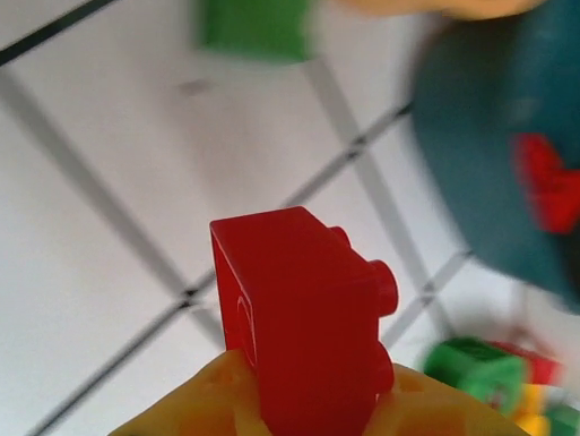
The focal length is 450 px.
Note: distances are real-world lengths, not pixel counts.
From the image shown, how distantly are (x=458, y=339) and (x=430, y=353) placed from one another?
0.080ft

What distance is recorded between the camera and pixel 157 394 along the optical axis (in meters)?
0.174

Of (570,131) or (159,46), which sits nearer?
(159,46)

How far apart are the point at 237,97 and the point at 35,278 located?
95mm

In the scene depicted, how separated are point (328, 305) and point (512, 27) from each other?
14.5 centimetres

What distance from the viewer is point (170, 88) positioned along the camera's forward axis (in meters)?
0.158

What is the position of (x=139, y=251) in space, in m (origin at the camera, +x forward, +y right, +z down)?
(0.162, -0.054, 0.012)

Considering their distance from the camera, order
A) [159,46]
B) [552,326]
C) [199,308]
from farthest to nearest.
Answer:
[552,326] > [199,308] > [159,46]

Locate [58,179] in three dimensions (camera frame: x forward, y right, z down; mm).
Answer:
(144, -75, -12)

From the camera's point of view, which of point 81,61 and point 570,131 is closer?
point 81,61

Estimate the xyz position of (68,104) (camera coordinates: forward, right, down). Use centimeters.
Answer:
(14.2, -7.0, -3.6)

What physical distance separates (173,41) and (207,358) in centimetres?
12.2

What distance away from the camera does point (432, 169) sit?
8.42 inches

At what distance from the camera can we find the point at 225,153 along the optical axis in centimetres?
17.3

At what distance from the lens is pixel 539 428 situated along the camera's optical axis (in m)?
0.286

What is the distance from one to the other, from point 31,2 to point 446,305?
242 mm

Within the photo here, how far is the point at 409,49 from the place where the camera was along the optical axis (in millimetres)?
214

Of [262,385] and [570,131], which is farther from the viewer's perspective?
[570,131]

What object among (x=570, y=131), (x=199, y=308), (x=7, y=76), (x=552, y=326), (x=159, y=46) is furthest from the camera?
(x=570, y=131)

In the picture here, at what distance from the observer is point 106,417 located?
165 millimetres

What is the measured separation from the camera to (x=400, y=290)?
0.783 feet

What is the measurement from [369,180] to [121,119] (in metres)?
0.115

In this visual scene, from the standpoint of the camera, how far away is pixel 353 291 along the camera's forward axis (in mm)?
68
